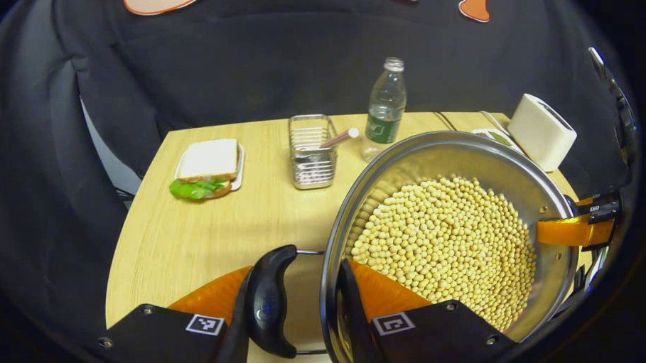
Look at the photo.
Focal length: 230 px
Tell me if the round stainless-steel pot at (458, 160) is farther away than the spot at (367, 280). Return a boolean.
true
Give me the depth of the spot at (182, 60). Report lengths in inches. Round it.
17 in
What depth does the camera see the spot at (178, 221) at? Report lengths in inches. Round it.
13 in
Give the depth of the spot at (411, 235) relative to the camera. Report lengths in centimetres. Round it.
19 cm
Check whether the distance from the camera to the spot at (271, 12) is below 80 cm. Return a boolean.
true
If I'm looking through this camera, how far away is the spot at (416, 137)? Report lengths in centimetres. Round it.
18 cm
